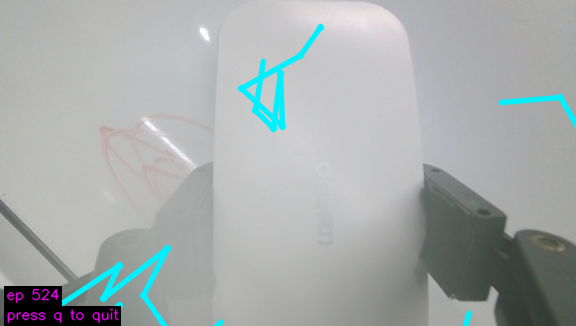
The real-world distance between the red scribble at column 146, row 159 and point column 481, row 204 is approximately 105 mm.
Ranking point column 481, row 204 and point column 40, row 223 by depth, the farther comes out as point column 40, row 223.
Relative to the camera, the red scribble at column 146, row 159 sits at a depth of 108 mm.
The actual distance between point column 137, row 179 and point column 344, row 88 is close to 79 mm.
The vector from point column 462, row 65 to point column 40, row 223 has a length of 174 mm.
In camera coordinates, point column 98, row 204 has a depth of 105 mm.
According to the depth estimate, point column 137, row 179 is 107 mm from the camera.
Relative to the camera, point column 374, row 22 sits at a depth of 88 mm.
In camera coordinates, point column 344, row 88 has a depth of 83 mm.
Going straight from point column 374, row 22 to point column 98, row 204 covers 111 mm.
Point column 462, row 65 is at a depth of 124 mm.
